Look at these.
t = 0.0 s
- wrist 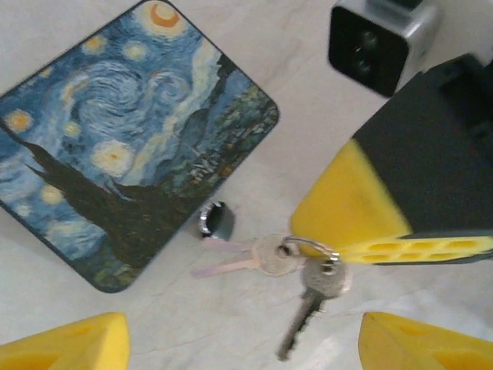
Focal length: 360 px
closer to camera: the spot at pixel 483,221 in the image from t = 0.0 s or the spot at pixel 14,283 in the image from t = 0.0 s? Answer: Looks like the spot at pixel 483,221 in the image from t = 0.0 s.
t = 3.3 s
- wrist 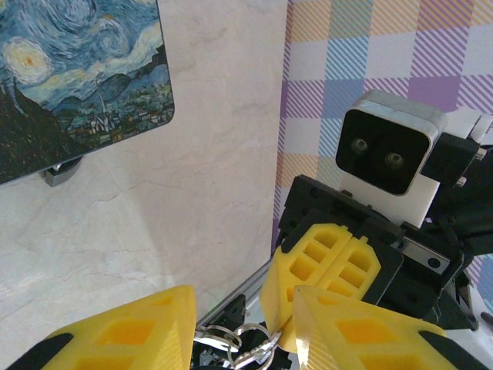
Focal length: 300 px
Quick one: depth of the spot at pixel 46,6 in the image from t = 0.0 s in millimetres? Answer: The spot at pixel 46,6 in the image from t = 0.0 s sits about 305 millimetres away.
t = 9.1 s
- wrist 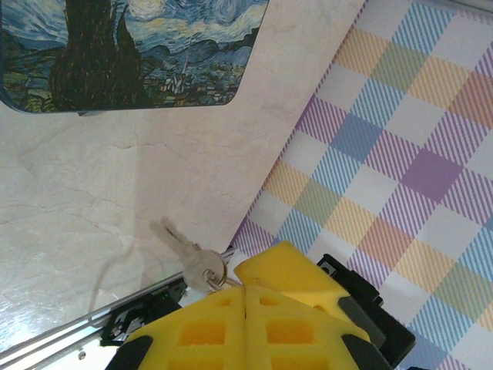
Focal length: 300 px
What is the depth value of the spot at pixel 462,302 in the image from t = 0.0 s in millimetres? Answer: The camera is 368 millimetres from the spot at pixel 462,302 in the image from t = 0.0 s.
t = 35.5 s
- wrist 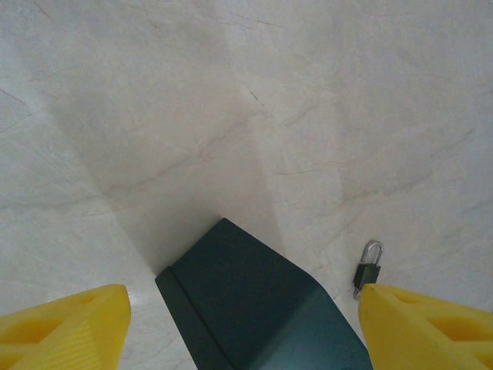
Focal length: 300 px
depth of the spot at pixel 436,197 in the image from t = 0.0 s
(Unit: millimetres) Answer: The depth is 103 millimetres.
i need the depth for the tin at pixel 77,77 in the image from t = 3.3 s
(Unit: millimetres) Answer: Approximately 189 millimetres.
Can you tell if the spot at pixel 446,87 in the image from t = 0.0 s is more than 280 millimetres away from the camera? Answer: No
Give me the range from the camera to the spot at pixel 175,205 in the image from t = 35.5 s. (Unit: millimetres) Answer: It's 244 millimetres away.
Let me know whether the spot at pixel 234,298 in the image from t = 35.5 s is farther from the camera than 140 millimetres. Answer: Yes
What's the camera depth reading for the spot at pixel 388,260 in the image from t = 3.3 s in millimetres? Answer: It's 147 millimetres away.
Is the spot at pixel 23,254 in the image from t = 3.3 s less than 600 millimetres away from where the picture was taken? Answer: Yes
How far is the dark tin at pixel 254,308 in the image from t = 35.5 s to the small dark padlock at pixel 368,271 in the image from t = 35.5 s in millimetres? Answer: About 244 millimetres.
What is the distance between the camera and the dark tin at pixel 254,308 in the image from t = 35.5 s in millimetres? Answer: It's about 170 millimetres away.
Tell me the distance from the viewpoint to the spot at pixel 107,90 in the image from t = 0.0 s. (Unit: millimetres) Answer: Its depth is about 224 millimetres.
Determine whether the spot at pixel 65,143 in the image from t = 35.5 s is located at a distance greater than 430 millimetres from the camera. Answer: No
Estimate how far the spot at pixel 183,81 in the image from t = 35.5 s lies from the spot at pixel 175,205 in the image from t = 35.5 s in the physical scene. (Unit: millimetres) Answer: 96 millimetres or so.
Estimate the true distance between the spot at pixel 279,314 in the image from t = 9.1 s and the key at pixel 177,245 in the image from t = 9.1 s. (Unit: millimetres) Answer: Roughly 453 millimetres in a straight line.
